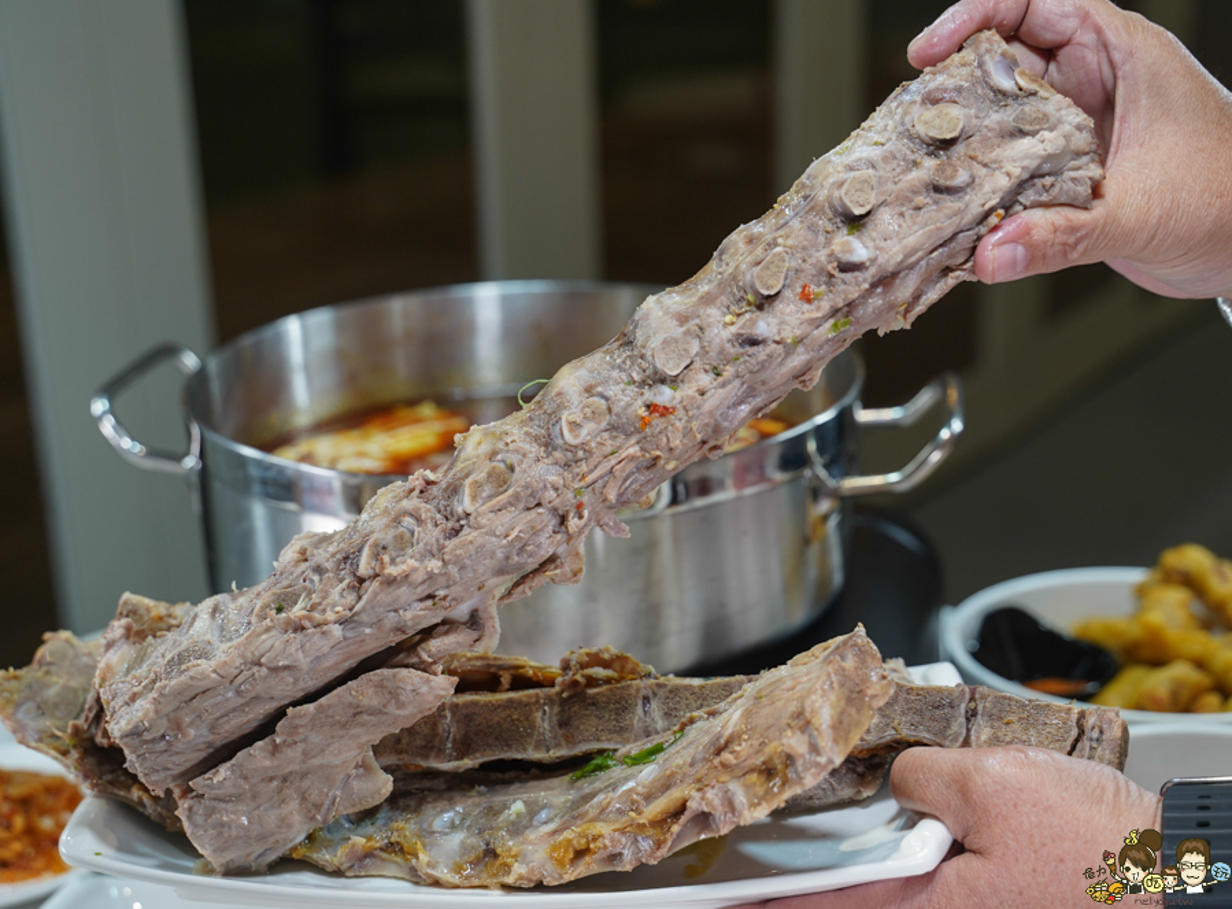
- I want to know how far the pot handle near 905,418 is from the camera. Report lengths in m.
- approx. 0.875 meters
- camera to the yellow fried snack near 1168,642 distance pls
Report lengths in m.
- approx. 0.864 meters
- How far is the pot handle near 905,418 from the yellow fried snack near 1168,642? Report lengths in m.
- approx. 0.158 meters
